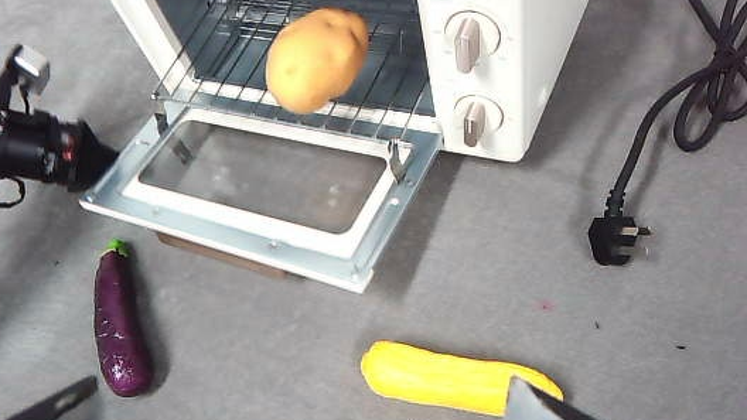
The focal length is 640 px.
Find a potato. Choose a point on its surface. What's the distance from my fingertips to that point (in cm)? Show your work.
Where the fingertips would meet: at (305, 392), depth: about 13.4 cm
Potato: at (317, 55), depth: about 45.9 cm
Forward = object depth - fingertip depth = 45.9 - 13.4 = 32.5 cm
Right of the fingertips: about 0.9 cm
Down from the fingertips: about -17.9 cm
Total distance = sqrt(forward^2 + right^2 + down^2) = sqrt(32.5^2 + 0.9^2 + (-17.9)^2) = 37.1 cm
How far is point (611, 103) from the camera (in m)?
0.548
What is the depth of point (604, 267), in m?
0.476
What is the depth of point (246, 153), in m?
0.641
